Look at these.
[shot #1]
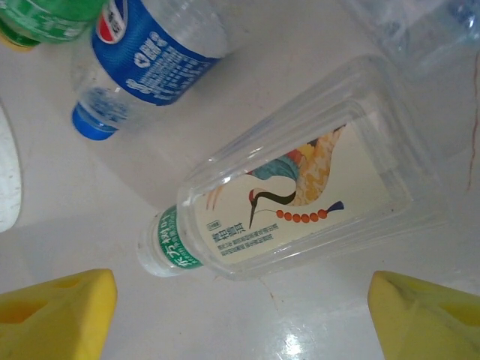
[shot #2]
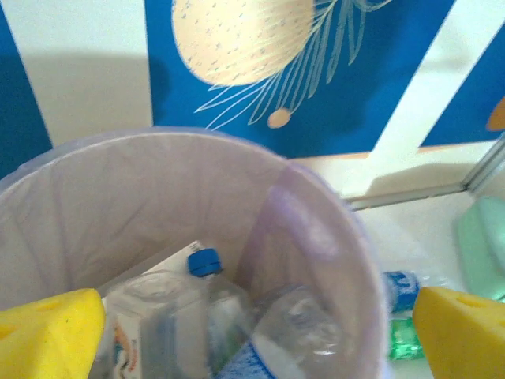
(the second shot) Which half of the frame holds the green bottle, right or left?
right

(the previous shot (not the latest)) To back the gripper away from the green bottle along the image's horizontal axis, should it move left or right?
right

